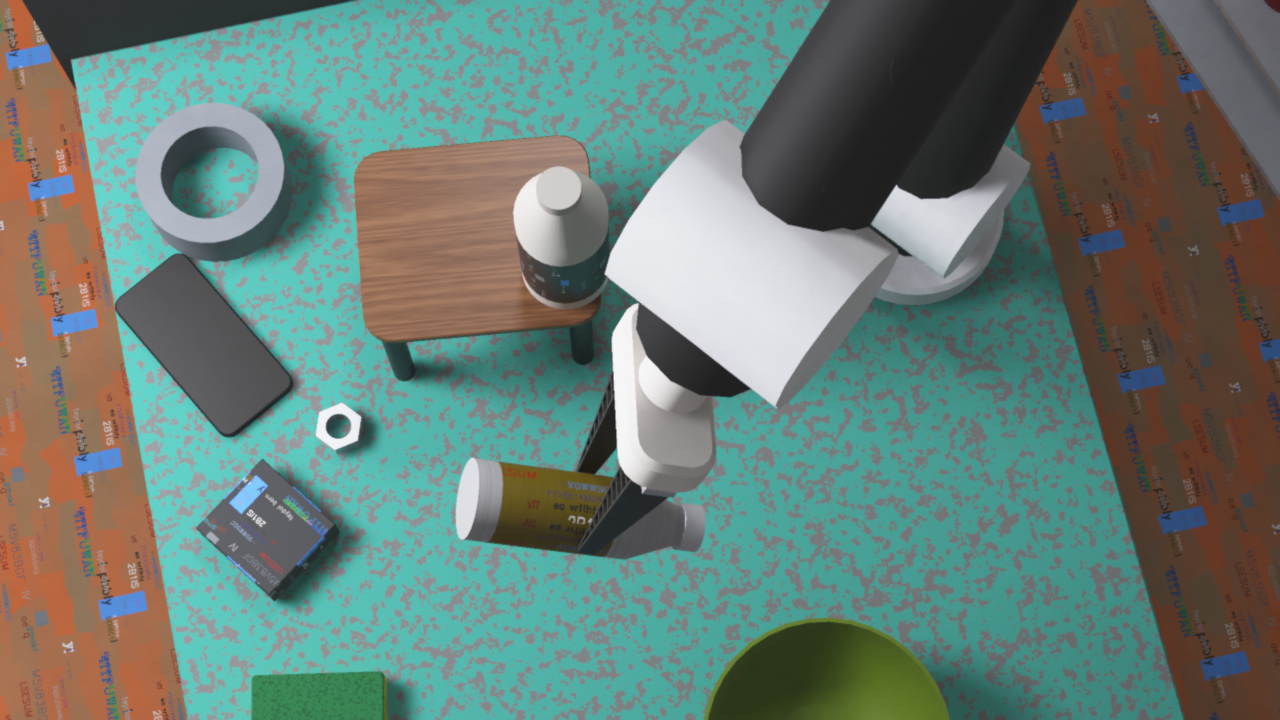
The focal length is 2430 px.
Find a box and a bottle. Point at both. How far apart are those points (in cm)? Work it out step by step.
Box: at (268, 529), depth ~ 182.5 cm
Bottle: at (563, 237), depth ~ 163.4 cm
Offset in the image plane ~ 30.9 cm
Depth offset = 182.5 - 163.4 = 19.1 cm
Distance = sqrt(offset in the image plane**2 + depth offset**2) = sqrt(30.9**2 + 19.1**2) = 36.3 cm
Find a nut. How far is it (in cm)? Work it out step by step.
Pixel: (333, 416)
Edges: (317, 438), (361, 419)
Apparent size = sqrt((361 - 317)**2 + (438 - 419)**2) = 48 px
Actual size ~ 3.6 cm
Distance = focal length * actual size / apparent size = 2430 * 3.6 / 48 = 182.2 cm
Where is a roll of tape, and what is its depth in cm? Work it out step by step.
Pixel: (198, 138)
Edges: (174, 113), (256, 250)
Apparent size = sqrt((256 - 174)**2 + (250 - 113)**2) = 160 px
Actual size ~ 12.4 cm
Distance = focal length * actual size / apparent size = 2430 * 12.4 / 160 = 188.3 cm
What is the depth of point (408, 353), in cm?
183.3
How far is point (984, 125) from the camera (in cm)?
166.3
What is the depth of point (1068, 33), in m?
2.74
